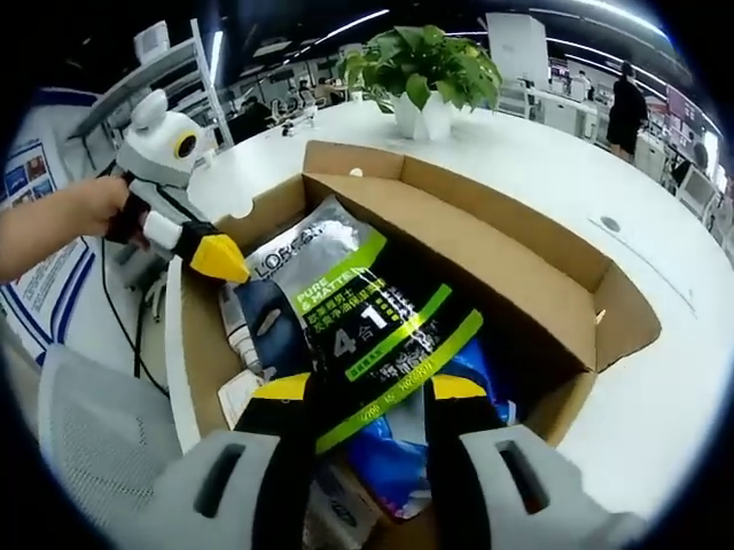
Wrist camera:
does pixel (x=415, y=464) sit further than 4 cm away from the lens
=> yes
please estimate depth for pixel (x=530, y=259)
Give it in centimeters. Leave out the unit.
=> 17.9
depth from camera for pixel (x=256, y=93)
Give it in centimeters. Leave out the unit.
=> 434.7
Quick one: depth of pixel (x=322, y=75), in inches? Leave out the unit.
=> 181.5
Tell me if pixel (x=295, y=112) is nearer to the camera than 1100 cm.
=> yes
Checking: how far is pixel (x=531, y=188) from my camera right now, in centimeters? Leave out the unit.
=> 31.1
